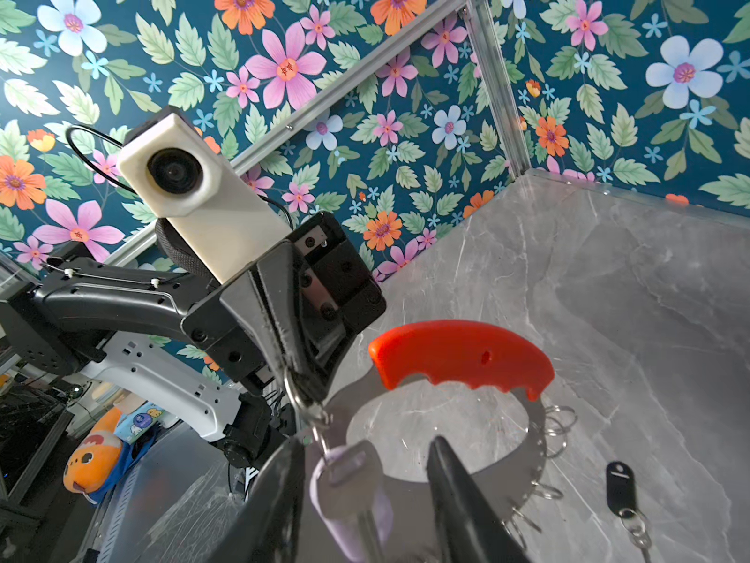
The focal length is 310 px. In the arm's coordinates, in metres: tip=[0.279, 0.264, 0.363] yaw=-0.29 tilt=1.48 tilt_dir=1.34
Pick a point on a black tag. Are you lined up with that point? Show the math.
Black tag: at (621, 477)
Going straight down, the gripper lands: below the picture
Offset right in the picture ≈ 0.110 m
Offset up in the picture ≈ 0.107 m
Picture right, in the arm's axes = (cos(yaw), sin(yaw)) = (cos(-0.29), sin(-0.29)) = (0.958, -0.286)
Picture up, in the arm's axes = (-sin(yaw), cos(yaw)) = (0.286, 0.958)
Move = offset right · picture right + offset up · picture up = 0.110 · (0.958, -0.286) + 0.107 · (0.286, 0.958) = (0.136, 0.071) m
Goal = tip + move = (0.279, 0.264) + (0.136, 0.071) = (0.415, 0.335) m
Distance to move = √(0.136² + 0.071²) = 0.153 m
Lined up (within 0.02 m)? 0.153 ≥ 0.02, so no
